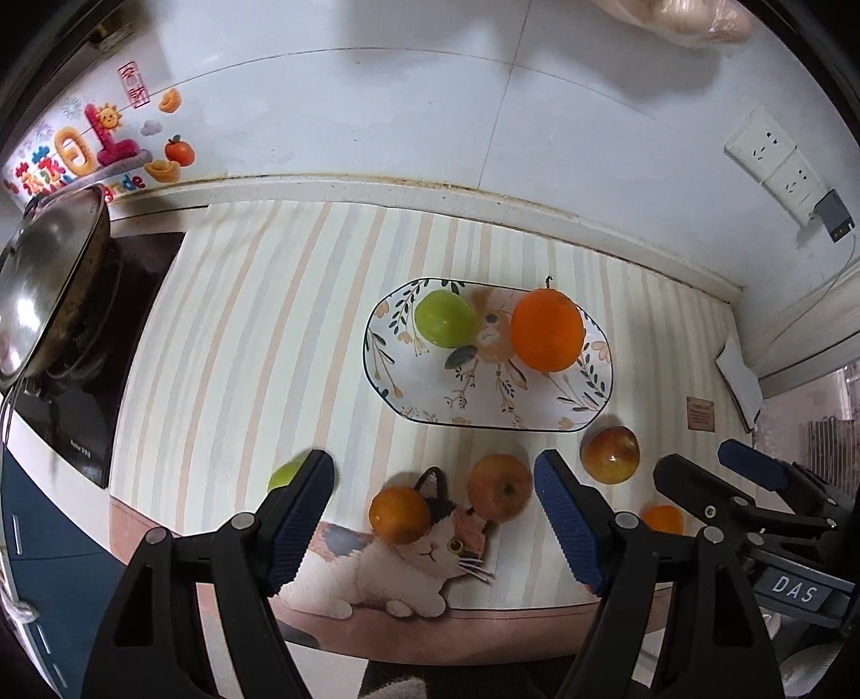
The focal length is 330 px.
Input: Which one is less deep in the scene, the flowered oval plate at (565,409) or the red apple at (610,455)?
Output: The red apple, it seems.
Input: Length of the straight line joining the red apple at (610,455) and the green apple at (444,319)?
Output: Somewhere around 21 centimeters.
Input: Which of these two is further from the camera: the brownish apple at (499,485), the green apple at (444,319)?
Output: The green apple, by depth.
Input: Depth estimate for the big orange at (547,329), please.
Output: 29 centimeters from the camera.
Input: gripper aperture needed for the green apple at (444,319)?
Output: Looks like 6 centimeters.
